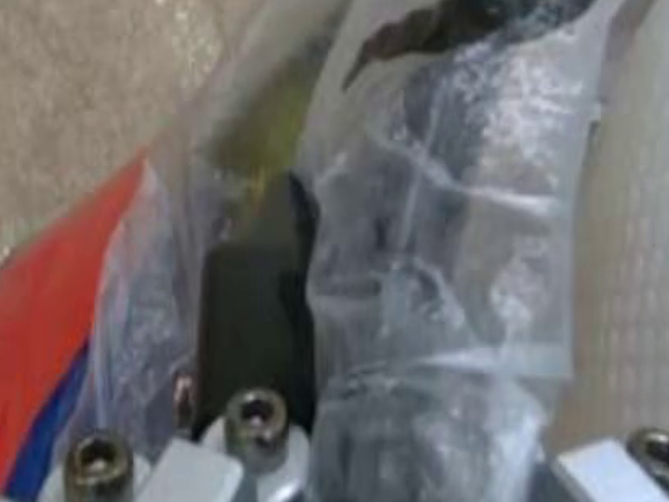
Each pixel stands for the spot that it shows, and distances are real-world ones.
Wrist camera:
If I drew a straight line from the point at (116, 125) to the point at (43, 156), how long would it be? Around 4.9 cm.
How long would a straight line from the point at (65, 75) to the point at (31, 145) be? Around 4.4 cm.
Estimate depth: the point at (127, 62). Around 49.3 cm.
